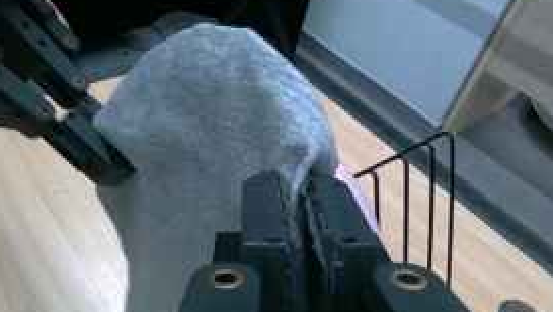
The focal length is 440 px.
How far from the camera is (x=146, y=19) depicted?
5.082 ft

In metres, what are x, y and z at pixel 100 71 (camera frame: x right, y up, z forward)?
(-0.599, 0.284, 1.480)

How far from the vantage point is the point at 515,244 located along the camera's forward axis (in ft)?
4.374

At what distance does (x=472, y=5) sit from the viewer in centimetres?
136.7

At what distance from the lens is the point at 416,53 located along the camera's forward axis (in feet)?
5.116

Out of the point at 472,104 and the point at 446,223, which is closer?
the point at 446,223

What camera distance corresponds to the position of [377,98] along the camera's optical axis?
171.8 centimetres

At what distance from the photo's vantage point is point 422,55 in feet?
5.074

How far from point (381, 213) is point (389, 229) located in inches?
0.95

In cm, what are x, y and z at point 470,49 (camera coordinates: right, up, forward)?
(60.1, 32.8, 141.5)

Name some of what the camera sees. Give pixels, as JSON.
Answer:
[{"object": "grey cloth", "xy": [221, 110]}]

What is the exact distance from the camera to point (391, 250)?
1.578 ft

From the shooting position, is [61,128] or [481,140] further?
[481,140]

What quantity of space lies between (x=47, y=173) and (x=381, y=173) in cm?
39.8

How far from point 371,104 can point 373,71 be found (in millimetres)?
122

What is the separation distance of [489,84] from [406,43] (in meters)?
0.315

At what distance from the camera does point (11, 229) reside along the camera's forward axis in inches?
16.08
